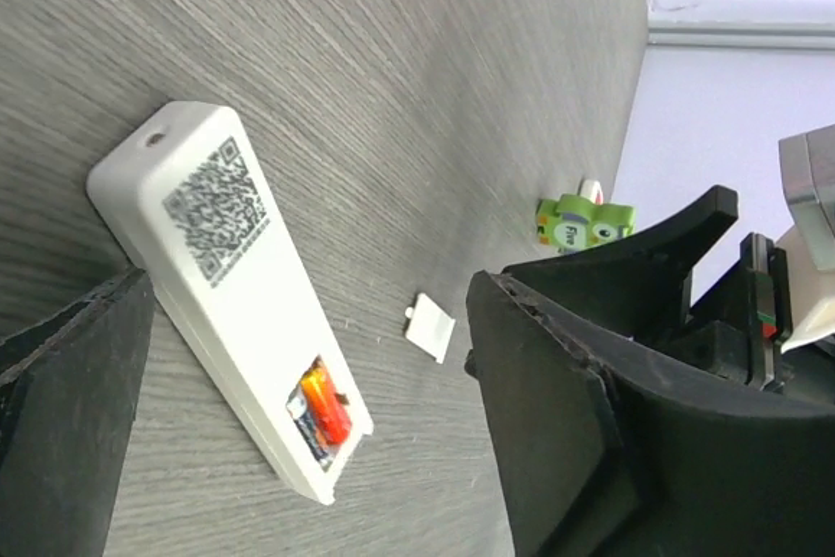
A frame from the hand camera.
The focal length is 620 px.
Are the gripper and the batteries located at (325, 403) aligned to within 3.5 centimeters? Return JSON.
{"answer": false}
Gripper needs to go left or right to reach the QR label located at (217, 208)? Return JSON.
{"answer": "left"}
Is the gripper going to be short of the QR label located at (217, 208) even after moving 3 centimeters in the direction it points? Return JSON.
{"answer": false}
